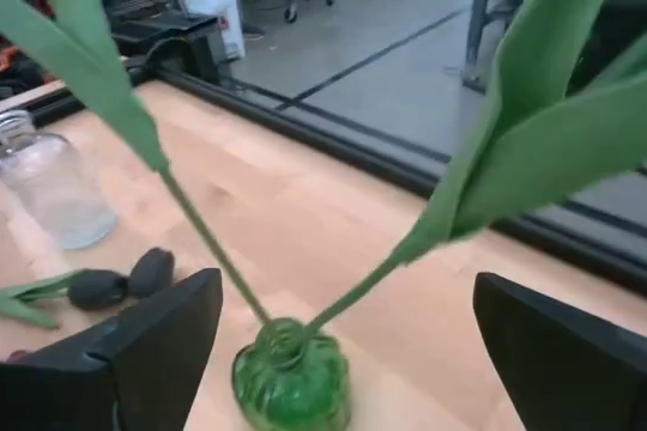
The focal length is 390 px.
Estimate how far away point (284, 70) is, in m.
2.738
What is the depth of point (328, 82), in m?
2.524
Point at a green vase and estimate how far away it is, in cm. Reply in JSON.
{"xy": [290, 372], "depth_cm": 19.9}
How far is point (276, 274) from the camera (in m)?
0.326
